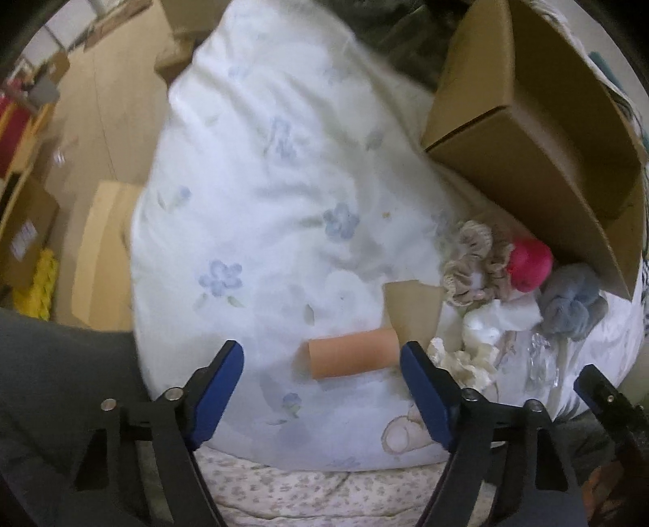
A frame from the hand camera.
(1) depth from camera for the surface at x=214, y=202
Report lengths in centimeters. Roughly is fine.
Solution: The surface at x=214, y=202 sits about 14 cm away.
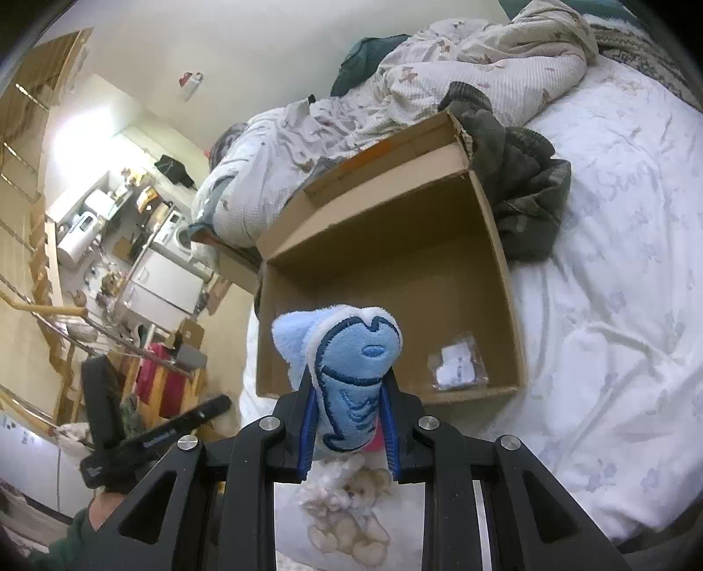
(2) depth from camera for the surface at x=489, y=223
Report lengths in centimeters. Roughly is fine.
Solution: The surface at x=489, y=223 sits about 18 cm away.
